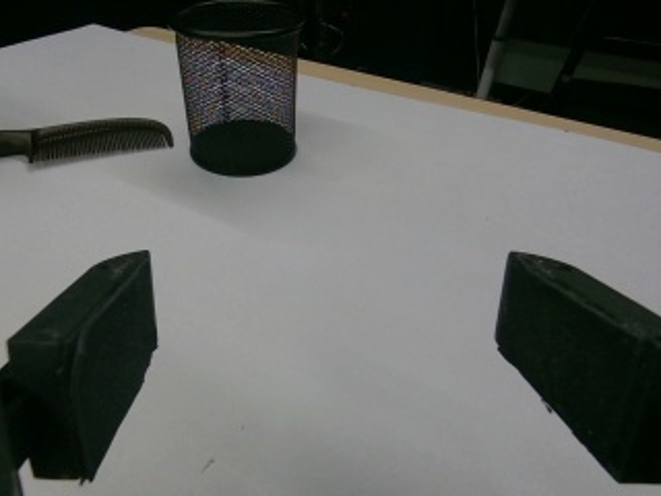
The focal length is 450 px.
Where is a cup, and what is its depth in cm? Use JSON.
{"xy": [236, 36], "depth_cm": 25.9}
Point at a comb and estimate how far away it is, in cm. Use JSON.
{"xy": [75, 139], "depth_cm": 35.1}
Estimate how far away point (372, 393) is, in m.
0.194
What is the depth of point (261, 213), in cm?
29.2
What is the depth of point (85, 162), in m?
0.338
